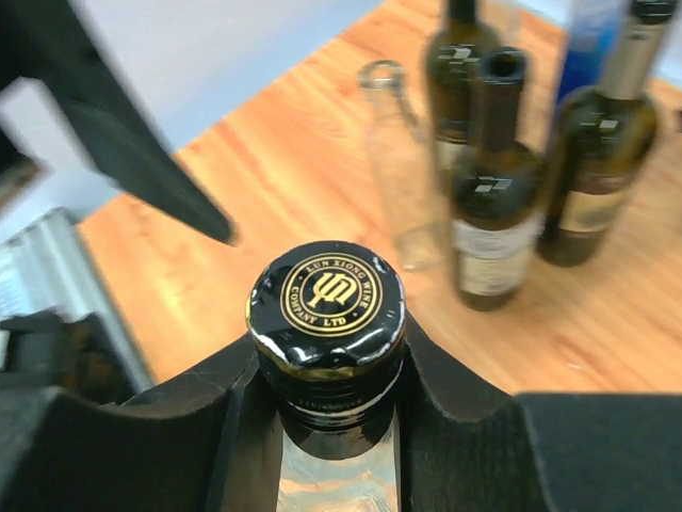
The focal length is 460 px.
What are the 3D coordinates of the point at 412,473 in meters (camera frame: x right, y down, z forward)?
(0.014, 0.041, 0.085)

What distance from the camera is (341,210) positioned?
57.6 centimetres

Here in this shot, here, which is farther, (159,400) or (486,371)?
(486,371)

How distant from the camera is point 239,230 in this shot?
0.60 meters

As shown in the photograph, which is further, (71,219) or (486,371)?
(71,219)

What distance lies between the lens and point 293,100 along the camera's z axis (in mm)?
684

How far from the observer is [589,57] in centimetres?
36.8

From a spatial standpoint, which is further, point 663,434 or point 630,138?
point 630,138

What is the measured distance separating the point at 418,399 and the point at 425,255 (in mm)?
449

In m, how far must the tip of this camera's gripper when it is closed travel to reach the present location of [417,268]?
0.38

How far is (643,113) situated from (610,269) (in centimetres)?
21.2

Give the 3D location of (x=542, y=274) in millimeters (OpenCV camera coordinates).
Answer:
(215, 20, 478)

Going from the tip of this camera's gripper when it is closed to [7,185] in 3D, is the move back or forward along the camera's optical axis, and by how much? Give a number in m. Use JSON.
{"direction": "forward", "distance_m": 0.036}

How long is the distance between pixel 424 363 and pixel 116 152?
0.14m

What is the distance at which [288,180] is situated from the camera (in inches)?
24.38

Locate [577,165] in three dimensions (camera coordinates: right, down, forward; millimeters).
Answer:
(180, -69, 340)

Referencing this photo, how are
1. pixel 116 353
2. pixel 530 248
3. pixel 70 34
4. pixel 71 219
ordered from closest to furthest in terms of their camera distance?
pixel 70 34 < pixel 530 248 < pixel 116 353 < pixel 71 219

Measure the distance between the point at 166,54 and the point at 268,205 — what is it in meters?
0.26

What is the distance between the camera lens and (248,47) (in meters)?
0.70

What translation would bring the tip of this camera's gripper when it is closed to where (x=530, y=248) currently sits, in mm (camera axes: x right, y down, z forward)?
(156, -25, 222)

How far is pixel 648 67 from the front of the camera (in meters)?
0.27

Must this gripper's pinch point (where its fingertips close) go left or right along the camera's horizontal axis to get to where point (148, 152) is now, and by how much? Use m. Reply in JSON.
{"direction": "left", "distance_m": 0.071}

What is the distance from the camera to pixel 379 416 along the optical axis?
0.11 m

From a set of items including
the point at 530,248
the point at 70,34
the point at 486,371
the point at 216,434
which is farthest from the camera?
the point at 486,371

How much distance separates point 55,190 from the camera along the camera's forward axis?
0.68 meters

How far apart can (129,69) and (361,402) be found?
0.66m

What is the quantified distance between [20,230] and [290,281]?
29.89 inches
